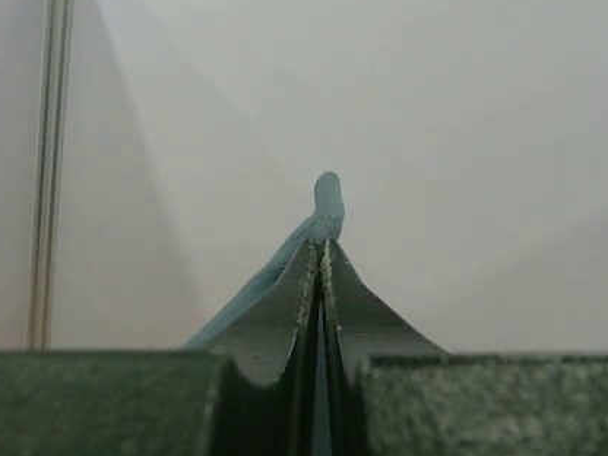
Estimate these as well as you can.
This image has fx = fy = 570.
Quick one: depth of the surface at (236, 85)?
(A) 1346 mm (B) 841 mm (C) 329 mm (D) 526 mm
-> (B)
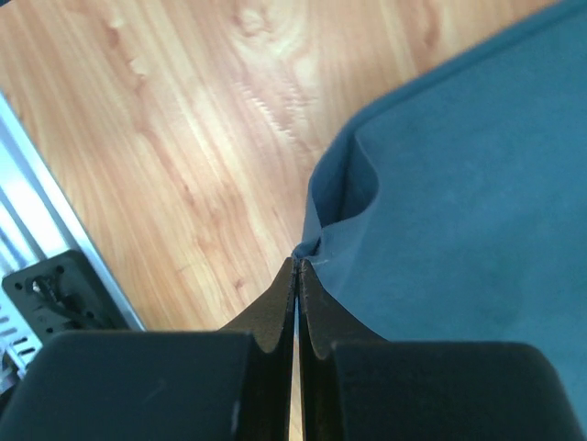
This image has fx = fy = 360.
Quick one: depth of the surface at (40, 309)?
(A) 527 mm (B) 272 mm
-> (B)
